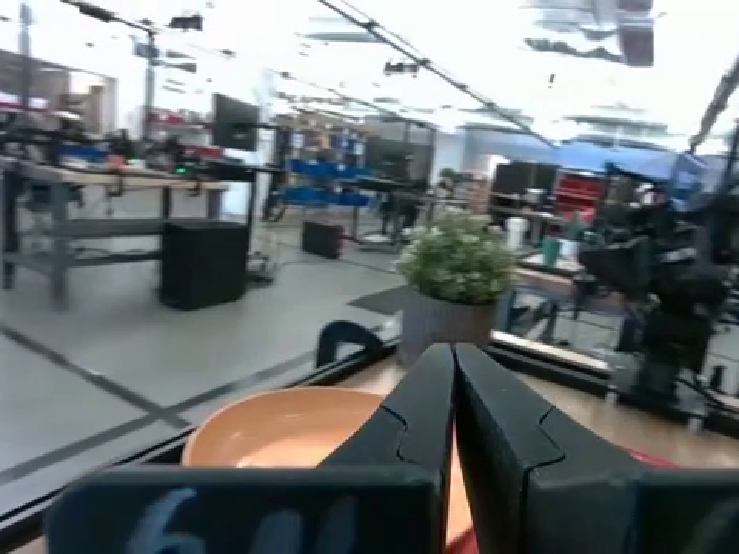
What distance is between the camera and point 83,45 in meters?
4.603

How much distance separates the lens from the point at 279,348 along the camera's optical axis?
327.3 cm

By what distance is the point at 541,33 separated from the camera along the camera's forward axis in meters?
4.906

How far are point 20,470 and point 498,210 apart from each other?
4.069 metres

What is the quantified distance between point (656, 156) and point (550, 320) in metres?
3.213

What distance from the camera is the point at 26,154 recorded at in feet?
11.647

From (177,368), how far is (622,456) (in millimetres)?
3010

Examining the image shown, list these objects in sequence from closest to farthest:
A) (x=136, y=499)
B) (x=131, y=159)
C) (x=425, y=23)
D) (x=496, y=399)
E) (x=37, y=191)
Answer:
(x=136, y=499) < (x=496, y=399) < (x=37, y=191) < (x=131, y=159) < (x=425, y=23)

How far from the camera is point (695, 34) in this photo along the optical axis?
416.8cm

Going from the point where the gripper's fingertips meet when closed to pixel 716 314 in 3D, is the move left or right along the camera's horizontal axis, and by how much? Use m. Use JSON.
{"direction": "right", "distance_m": 0.418}

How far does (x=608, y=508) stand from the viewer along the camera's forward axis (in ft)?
0.133

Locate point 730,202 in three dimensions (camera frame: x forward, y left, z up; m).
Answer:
(0.568, -0.440, 0.091)

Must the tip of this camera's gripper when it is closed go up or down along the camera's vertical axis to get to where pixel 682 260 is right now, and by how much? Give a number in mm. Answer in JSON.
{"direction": "up", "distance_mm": 38}

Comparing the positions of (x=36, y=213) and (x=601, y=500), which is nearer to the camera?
(x=601, y=500)

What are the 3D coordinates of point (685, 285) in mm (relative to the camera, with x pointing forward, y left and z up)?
(569, -382, -10)

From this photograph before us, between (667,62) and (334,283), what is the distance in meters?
3.877

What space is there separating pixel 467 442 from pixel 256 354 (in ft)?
10.314

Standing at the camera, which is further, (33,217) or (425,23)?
(425,23)

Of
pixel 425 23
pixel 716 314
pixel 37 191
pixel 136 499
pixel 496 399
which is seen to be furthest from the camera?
pixel 425 23

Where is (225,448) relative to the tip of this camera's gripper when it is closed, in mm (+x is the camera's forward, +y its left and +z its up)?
(348, 147, -134)

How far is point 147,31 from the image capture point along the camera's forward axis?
4.863m

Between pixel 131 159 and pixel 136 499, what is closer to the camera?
pixel 136 499

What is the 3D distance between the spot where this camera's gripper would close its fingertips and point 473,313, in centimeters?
56.8

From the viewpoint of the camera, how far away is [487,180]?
5.006m

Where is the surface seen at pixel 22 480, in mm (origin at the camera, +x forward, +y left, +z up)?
(1821, 1202, -711)

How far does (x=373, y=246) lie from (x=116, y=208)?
2687mm

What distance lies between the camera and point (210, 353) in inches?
120.69
